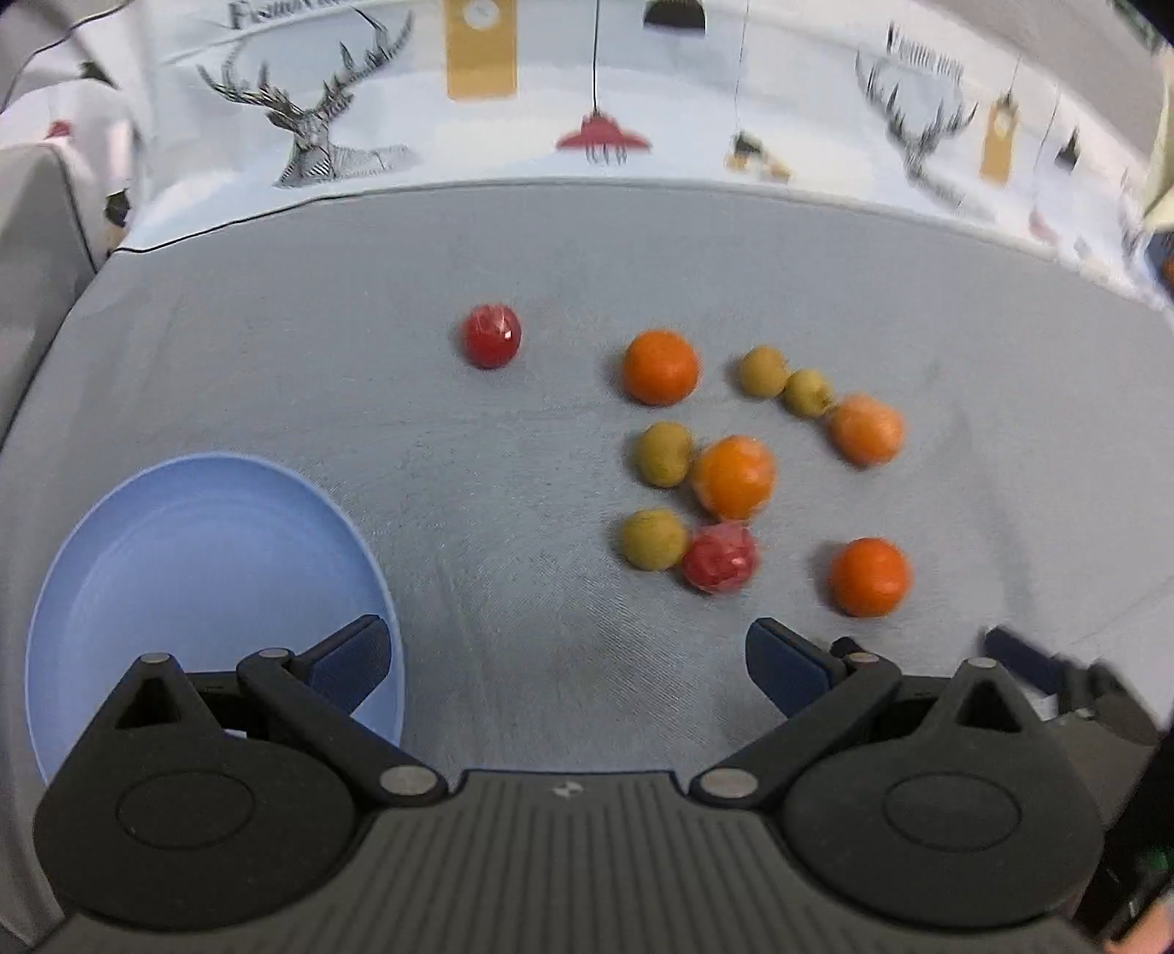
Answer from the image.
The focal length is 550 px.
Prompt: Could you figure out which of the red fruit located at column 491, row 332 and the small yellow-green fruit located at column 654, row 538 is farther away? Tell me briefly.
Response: The red fruit is deeper.

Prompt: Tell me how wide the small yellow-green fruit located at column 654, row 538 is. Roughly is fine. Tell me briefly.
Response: It's about 28 mm across.

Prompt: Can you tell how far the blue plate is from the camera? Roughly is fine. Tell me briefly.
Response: Roughly 201 mm.

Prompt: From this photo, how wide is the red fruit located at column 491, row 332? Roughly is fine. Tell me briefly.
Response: Around 31 mm, I'd say.

